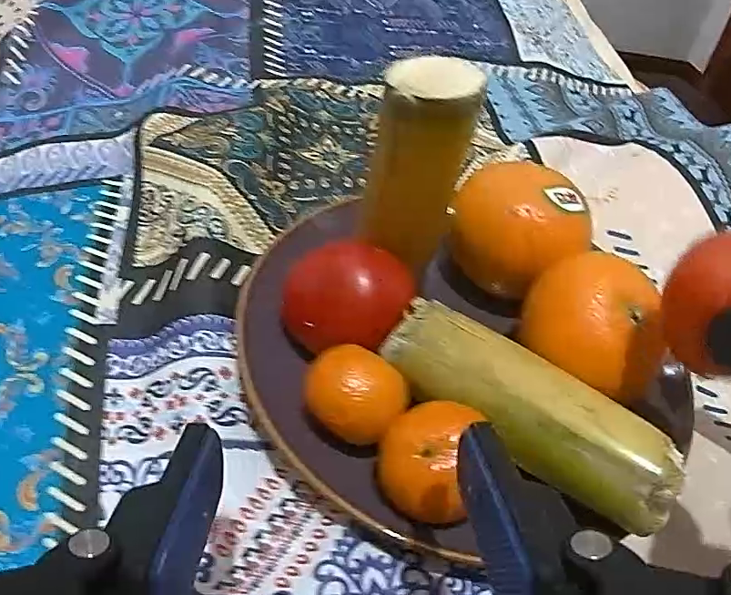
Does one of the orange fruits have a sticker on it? Yes, one of the orange fruits at the back has a small sticker.
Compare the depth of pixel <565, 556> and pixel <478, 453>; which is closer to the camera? Closer: pixel <565, 556>
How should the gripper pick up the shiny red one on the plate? Gently around its sides, without squeezing hard.
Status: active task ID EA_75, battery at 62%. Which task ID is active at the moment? The active task ID is EA_75.
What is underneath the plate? The plate sits on a colourful patchwork-patterned cloth.
